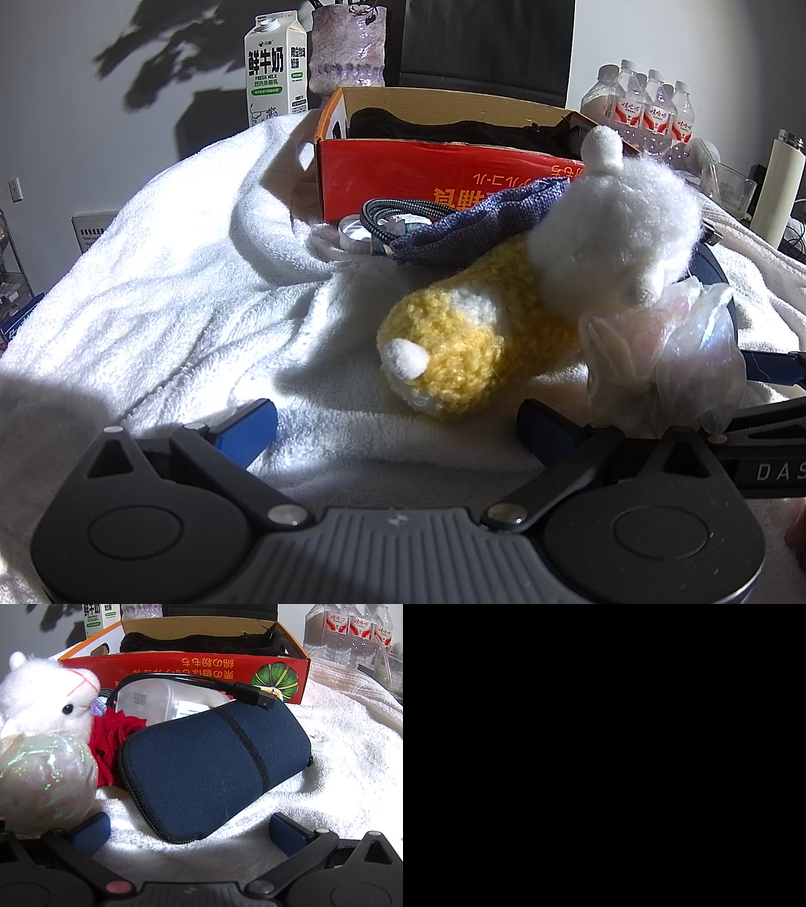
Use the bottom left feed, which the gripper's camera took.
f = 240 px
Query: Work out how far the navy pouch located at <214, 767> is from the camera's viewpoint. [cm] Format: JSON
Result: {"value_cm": 13.0}
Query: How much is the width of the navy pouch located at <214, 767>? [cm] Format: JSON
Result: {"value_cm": 6.4}
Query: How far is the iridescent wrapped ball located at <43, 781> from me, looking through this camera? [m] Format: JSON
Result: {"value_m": 0.083}
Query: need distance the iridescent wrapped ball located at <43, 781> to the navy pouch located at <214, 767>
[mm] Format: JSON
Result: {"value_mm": 85}
